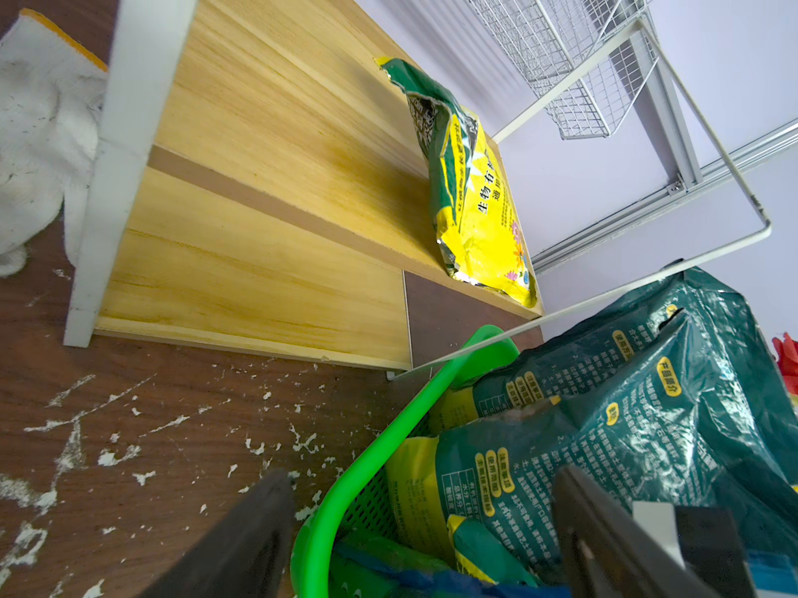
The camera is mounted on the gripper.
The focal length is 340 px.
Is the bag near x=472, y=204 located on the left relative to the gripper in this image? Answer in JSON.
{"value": false}
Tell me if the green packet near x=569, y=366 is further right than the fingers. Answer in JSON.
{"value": true}
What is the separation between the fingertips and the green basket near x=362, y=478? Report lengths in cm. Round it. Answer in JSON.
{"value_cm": 16}
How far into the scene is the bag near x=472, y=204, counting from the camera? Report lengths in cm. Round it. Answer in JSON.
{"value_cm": 19}
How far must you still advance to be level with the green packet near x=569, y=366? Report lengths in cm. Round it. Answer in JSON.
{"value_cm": 15}
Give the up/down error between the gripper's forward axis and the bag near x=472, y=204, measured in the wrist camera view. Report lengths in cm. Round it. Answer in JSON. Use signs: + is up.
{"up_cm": 4}
